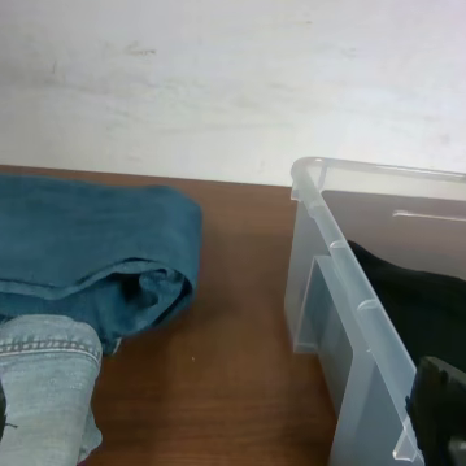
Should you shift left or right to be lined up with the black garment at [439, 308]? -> Right
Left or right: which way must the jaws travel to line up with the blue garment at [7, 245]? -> Left
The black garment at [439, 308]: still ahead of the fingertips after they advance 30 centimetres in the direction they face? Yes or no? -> No
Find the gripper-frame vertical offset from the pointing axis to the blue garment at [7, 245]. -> Down by 8.5 centimetres
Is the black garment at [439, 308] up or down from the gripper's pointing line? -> Down
